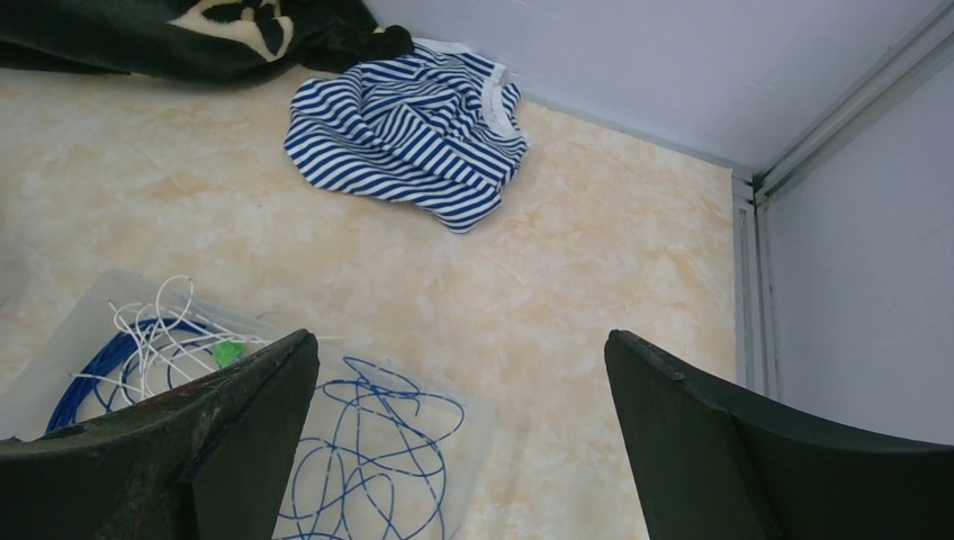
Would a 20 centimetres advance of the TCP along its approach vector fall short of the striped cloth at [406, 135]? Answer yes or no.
yes
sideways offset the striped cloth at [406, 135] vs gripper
Probably 6.1 centimetres to the left.
